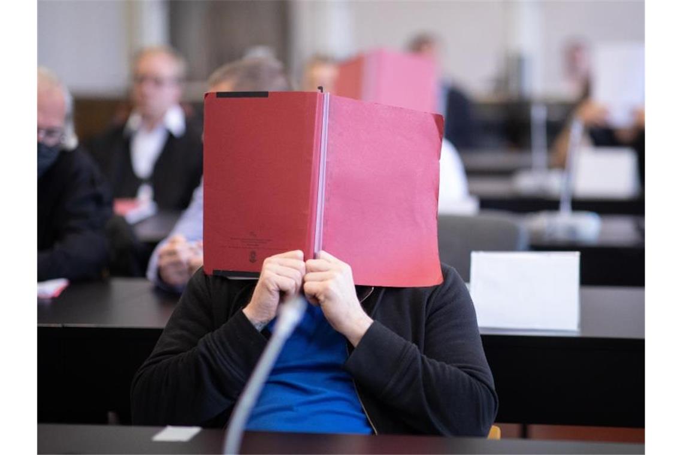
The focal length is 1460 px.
Let me know whether the person holding folder near (350, 311) exceeds 1 m in width.
Answer: Nope
Which one's further back, the white paper on table near (526, 289) or the black cardigan near (382, 366)?
Answer: The white paper on table
Distance of the white paper on table near (526, 289) relative to the black cardigan near (382, 366)?
Answer: Approx. 0.71 m
Camera-to-person holding folder near (350, 311) range?
Answer: Approx. 2.42 m
Determine the length of the white paper on table near (526, 289).
Answer: Approx. 0.23 m
